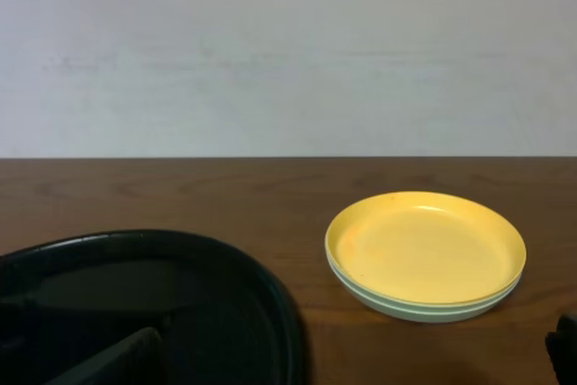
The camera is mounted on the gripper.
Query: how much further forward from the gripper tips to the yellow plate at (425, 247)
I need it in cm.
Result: approx. 27.6 cm
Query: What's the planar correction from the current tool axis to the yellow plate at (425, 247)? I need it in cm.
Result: right 7.7 cm and down 13.0 cm
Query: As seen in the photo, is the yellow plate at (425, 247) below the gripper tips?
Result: no
